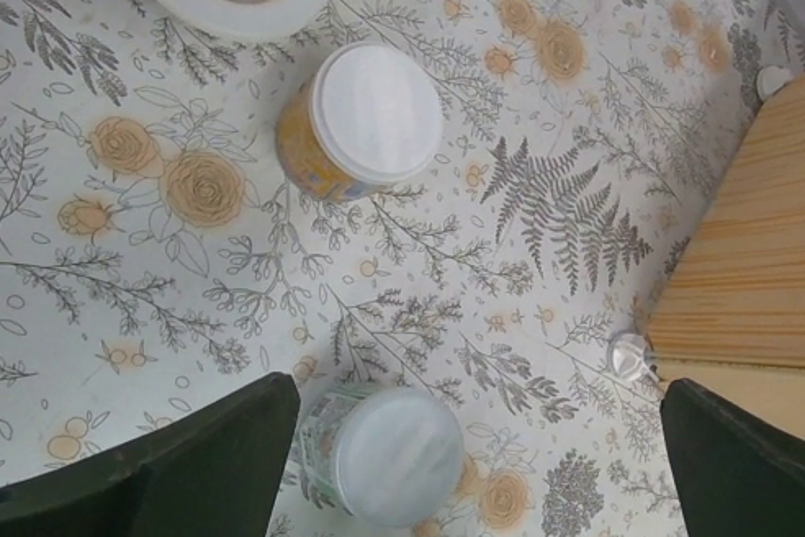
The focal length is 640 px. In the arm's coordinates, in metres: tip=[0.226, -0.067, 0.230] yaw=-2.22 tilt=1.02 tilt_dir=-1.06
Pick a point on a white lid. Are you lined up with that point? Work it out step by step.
White lid: pixel (377, 117)
Where the gripper would land if it went straight down: (247, 358)
Error right in the image ≈ 0.040 m
Error up in the image ≈ 0.114 m
Image right, in the arm's axes = (cos(yaw), sin(yaw)) = (cos(-2.22), sin(-2.22)) = (-0.605, -0.797)
Image up, in the arm's axes = (-sin(yaw), cos(yaw)) = (0.797, -0.605)
Move = error right · image right + error up · image up = 0.040 · (-0.605, -0.797) + 0.114 · (0.797, -0.605) = (0.067, -0.101) m
Goal = tip + move = (0.226, -0.067) + (0.067, -0.101) = (0.293, -0.168) m
Length of the move = √(0.067² + (-0.101)²) = 0.121 m
Lined up (within 0.02 m)? 0.121 ≥ 0.02, so no
